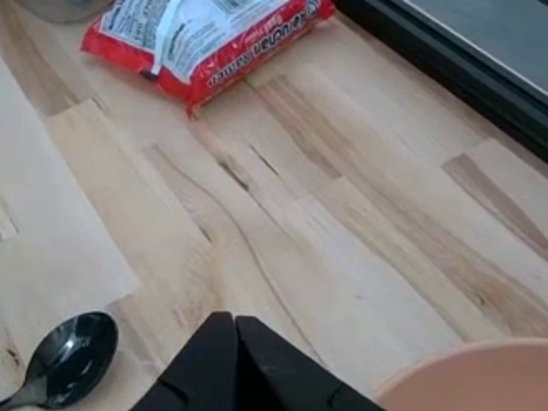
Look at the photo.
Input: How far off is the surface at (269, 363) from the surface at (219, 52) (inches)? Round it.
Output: 11 in.
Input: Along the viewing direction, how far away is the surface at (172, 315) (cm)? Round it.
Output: 26 cm.
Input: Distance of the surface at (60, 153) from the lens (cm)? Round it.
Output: 33 cm.
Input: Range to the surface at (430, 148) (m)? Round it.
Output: 0.34 m.
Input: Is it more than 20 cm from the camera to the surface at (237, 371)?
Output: No.
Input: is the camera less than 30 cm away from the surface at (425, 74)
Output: No.
